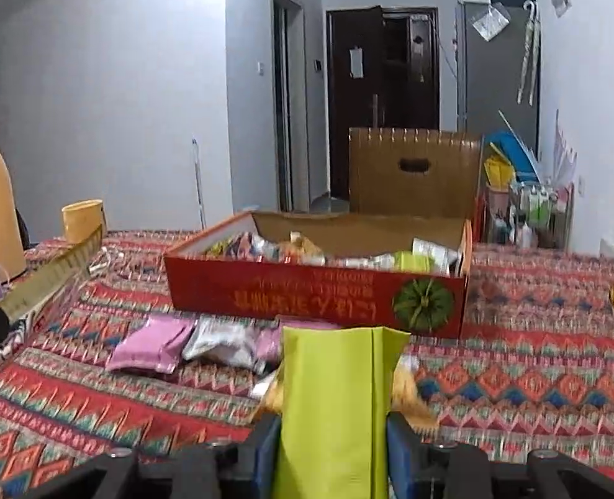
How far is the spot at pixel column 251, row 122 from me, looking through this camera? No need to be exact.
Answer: 3.3 meters
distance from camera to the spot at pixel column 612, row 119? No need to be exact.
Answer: 1.3 meters
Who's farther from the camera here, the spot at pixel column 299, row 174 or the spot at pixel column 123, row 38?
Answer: the spot at pixel column 299, row 174
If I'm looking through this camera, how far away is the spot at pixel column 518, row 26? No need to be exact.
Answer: 2.6 meters
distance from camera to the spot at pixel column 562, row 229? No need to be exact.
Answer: 1.9 meters
